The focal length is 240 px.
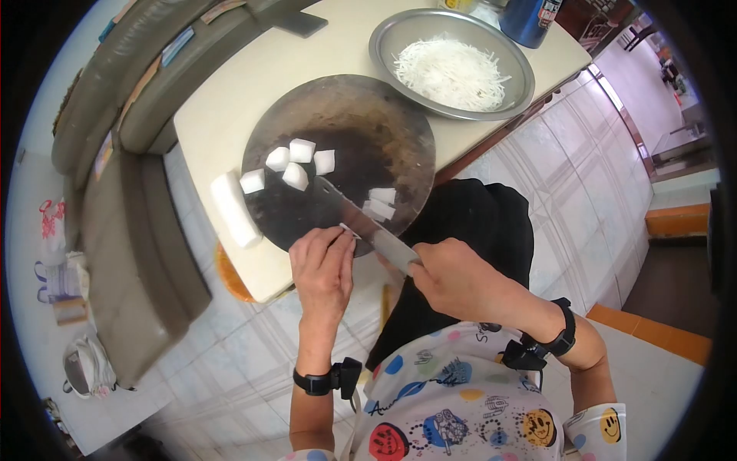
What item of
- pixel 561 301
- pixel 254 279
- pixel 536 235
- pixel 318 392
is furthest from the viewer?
pixel 536 235

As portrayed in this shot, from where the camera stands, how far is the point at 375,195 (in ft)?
1.039

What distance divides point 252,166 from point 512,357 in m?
0.463

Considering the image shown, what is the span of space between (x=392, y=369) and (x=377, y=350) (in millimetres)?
112

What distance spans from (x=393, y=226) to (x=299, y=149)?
0.578ft

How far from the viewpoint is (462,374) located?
273 mm

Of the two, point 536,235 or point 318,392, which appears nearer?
point 318,392

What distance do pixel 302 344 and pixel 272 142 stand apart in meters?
0.313

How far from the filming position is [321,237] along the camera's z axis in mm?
290

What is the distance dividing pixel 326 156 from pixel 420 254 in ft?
0.647

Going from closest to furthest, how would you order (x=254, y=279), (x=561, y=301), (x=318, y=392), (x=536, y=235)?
1. (x=561, y=301)
2. (x=318, y=392)
3. (x=254, y=279)
4. (x=536, y=235)

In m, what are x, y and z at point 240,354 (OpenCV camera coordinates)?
(-0.592, 0.524, 0.907)

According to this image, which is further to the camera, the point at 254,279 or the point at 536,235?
the point at 536,235

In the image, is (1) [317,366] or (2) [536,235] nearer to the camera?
(1) [317,366]

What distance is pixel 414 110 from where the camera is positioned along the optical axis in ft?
1.034

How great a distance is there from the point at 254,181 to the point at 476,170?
2.501 ft

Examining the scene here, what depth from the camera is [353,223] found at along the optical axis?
1.048 feet

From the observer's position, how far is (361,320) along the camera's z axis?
82.6 centimetres

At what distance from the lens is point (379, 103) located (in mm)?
323

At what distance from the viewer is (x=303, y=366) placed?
294 mm

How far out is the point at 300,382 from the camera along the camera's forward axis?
0.291m

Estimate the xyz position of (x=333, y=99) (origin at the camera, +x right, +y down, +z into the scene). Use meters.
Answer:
(-0.055, -0.232, 0.330)

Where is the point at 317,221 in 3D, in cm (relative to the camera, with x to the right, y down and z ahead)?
(-7.0, -3.1, 33.0)
